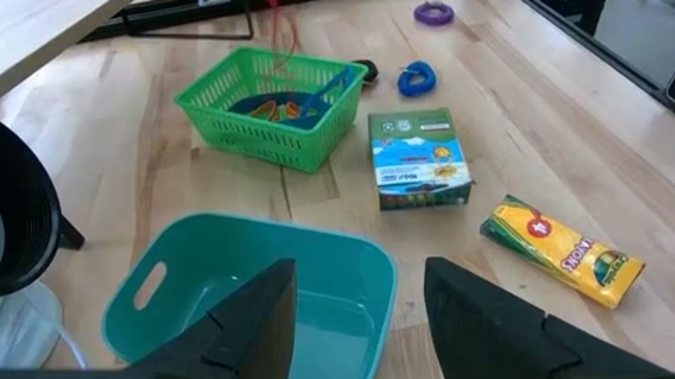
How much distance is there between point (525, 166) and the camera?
15.26 inches

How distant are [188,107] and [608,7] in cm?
281.0

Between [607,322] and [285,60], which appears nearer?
[607,322]

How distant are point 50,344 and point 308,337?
0.177m

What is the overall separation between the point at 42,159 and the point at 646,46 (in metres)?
2.540

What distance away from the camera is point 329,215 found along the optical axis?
36.6 centimetres

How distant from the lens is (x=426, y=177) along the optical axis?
13.72 inches

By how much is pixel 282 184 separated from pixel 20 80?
208 mm

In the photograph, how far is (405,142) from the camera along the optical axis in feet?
1.251

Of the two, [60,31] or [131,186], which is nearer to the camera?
[60,31]

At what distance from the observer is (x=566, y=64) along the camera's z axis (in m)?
0.499

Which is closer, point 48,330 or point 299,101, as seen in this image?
point 48,330

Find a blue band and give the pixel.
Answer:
(416,77)

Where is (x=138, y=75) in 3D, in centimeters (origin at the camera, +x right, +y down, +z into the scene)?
(-25.6, -14.7, 57.3)

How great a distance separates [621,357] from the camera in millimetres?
62

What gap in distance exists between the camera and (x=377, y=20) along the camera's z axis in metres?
0.627

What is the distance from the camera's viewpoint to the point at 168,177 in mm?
418

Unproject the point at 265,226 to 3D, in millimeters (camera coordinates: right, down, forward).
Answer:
(-45, 23, 282)
